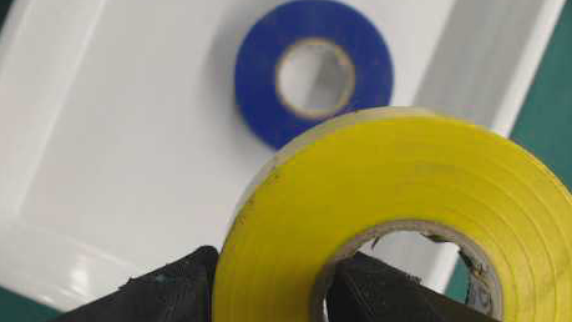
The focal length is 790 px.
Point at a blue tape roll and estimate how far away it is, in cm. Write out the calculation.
Pixel: (295, 20)
Endpoints: (236, 94), (380, 36)
Apparent size = sqrt((380 - 236)**2 + (94 - 36)**2) = 155 px
Physical size ~ 7.3 cm
Distance = focal length * physical size / apparent size = 790 * 7.3 / 155 = 37.2 cm
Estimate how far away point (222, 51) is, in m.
0.39
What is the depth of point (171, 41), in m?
0.39
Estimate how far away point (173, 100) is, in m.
0.39
